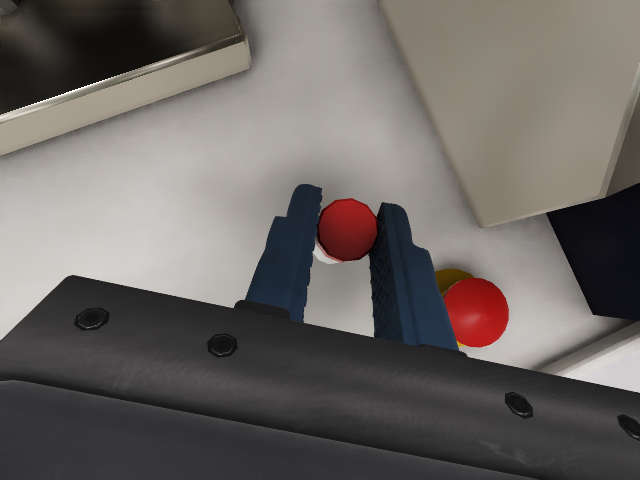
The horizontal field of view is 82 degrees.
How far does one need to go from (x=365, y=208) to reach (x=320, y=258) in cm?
4.9

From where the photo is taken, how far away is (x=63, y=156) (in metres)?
0.235

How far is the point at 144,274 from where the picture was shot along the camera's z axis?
9.11 inches

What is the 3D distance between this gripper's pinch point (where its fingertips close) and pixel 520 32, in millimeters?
109

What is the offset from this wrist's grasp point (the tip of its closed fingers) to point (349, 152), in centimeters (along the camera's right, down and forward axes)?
(0.9, -4.9, 9.8)

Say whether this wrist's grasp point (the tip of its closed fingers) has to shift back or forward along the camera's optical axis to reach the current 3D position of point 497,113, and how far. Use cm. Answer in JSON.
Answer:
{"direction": "forward", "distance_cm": 3.8}

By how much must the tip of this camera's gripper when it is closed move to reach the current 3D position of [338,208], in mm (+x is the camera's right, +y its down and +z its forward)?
(-4, -1, -16)

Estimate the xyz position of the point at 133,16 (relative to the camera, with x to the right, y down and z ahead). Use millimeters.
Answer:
(-108, -129, 211)

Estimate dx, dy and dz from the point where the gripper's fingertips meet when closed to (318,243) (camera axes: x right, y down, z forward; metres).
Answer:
(-0.011, 0.012, -0.015)

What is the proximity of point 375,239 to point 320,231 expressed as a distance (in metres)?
0.021

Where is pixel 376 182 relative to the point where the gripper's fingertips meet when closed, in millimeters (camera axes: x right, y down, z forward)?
(28, -29, 97)

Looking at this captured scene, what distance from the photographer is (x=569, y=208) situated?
0.235 m

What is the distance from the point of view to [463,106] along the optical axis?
214 mm

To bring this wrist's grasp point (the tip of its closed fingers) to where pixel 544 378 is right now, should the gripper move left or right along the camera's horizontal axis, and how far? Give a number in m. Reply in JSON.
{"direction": "right", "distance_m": 0.031}

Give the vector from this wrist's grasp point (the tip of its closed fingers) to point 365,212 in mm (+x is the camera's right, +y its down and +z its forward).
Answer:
(6, 0, -16)

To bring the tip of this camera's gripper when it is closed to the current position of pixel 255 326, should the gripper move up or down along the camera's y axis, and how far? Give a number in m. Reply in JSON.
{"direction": "down", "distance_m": 0.025}

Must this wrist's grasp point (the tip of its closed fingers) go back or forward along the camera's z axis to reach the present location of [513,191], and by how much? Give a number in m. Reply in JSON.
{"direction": "forward", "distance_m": 0.050}

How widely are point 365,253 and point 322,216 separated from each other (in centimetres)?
2.1

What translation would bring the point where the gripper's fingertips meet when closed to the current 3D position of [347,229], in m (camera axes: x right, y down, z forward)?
(-0.001, 0.006, -0.017)

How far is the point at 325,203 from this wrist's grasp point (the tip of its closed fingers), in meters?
0.094
